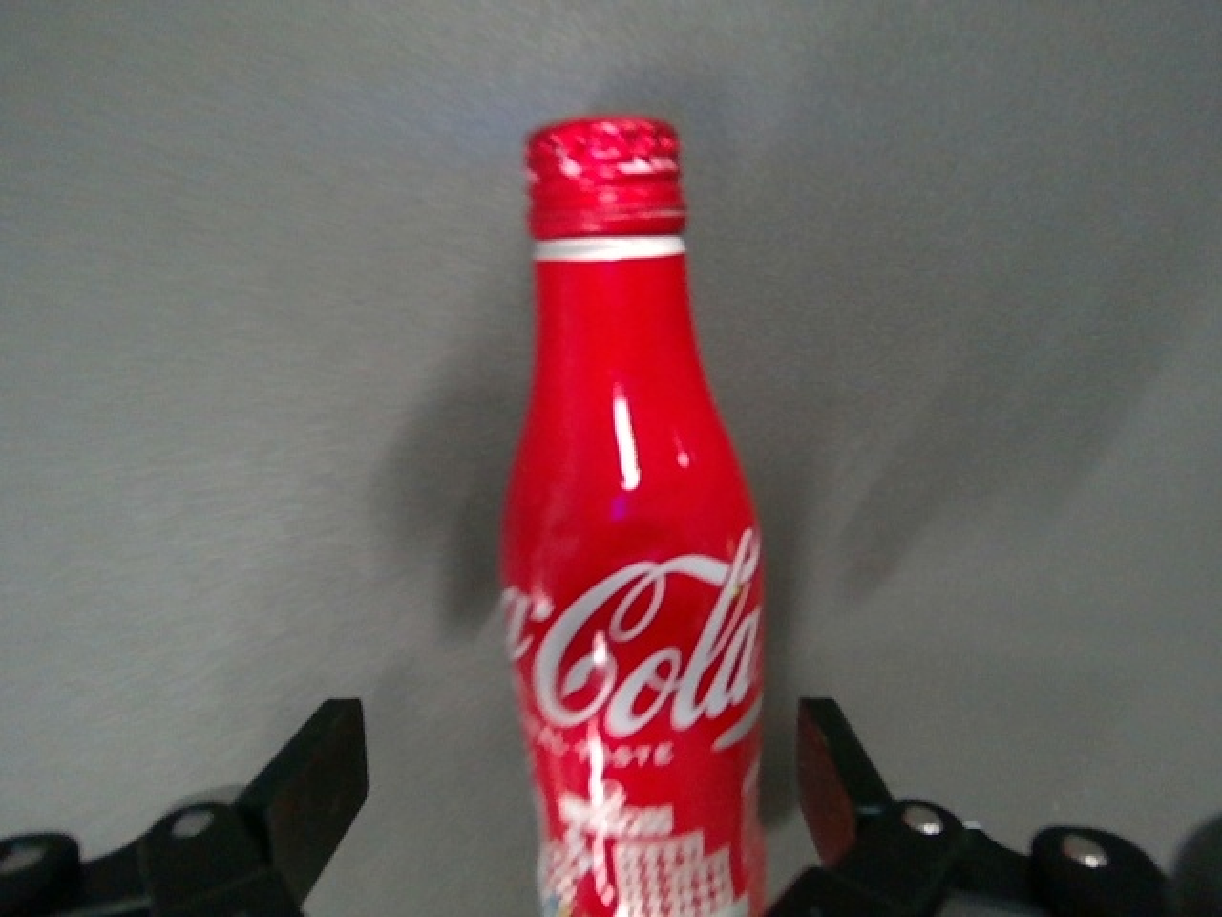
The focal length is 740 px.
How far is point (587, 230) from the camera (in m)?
0.11
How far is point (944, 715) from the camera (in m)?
0.19
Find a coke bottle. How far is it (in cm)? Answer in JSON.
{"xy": [631, 572], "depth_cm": 11.4}
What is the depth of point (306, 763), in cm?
11.6
